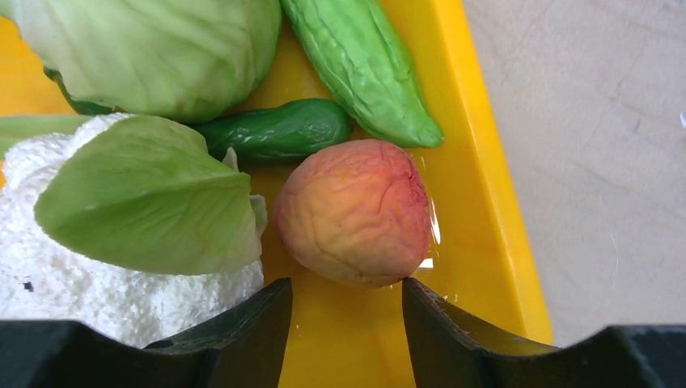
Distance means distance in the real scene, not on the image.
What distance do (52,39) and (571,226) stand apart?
0.790ft

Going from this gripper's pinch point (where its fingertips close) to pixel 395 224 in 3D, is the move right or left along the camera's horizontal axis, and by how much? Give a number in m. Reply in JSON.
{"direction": "right", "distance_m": 0.018}

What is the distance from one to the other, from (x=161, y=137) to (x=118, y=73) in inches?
1.42

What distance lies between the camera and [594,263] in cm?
19.2

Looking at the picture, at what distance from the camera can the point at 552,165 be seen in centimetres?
19.4

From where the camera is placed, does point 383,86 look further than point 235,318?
Yes

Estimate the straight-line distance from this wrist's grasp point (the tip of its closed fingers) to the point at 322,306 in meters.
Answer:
0.05

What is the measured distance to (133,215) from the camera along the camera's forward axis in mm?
84

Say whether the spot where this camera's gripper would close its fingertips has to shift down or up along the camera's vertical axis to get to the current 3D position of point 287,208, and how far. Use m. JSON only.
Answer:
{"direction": "up", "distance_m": 0.032}

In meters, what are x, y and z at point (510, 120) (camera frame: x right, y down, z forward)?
(0.090, -0.043, 0.195)

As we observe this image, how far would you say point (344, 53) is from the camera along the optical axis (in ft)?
0.49

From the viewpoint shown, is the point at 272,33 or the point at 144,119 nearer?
the point at 144,119

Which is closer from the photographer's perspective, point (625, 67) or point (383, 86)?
point (383, 86)

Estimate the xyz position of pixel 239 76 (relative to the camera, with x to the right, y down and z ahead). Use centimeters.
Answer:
(-4.3, -4.8, 13.6)

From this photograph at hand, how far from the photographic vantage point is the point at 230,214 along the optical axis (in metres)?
0.11

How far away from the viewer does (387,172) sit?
125mm

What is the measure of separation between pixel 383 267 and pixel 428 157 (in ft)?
0.22

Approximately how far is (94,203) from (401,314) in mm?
151

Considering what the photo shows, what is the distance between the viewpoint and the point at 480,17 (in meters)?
0.20

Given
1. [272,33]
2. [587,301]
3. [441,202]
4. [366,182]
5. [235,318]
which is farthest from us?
[587,301]

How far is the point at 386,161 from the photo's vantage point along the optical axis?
0.421 feet

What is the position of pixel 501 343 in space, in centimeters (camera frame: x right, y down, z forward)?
(3.2, 3.1, 7.4)

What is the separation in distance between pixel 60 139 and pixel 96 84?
21mm

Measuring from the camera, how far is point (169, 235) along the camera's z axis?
92 millimetres

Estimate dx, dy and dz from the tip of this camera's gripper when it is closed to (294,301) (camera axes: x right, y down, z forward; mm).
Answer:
(-27, 18, 38)

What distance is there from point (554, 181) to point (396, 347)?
126 millimetres

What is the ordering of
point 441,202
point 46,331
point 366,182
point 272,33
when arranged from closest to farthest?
point 46,331
point 366,182
point 272,33
point 441,202
